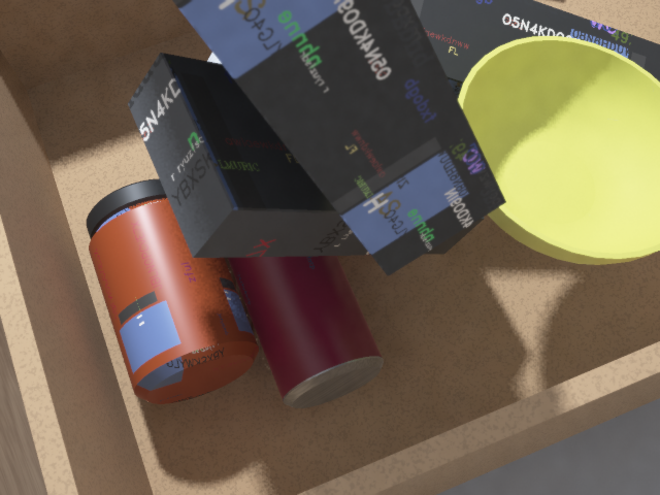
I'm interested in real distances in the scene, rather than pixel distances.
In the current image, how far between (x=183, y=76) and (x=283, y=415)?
24.0cm

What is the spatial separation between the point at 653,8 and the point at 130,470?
50.9 centimetres

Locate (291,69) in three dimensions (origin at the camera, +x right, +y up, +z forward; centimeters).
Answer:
(-1.2, 5.7, 26.9)

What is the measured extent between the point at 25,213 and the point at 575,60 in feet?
1.060

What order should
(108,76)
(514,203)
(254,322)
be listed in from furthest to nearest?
1. (108,76)
2. (254,322)
3. (514,203)

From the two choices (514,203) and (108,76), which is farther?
(108,76)

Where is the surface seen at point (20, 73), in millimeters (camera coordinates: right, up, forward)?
(-229, 129, 620)

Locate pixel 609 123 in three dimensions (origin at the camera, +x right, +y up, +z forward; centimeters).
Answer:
(16.3, 7.2, 48.7)

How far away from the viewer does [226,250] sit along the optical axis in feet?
1.263

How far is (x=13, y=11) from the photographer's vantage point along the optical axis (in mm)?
565

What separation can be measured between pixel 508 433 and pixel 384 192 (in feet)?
0.404

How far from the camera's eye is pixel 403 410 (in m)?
0.536

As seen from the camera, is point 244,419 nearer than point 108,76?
Yes

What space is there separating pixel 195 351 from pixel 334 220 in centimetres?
12.6

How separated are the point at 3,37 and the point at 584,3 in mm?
432

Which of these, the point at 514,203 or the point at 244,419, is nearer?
the point at 514,203

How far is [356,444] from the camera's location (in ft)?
1.737

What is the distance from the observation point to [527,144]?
0.484 metres

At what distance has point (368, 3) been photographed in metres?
0.262

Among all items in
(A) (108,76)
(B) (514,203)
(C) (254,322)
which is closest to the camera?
(B) (514,203)

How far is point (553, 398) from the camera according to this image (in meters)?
0.370

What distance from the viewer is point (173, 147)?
0.388 m

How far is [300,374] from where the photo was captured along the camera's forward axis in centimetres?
48.6
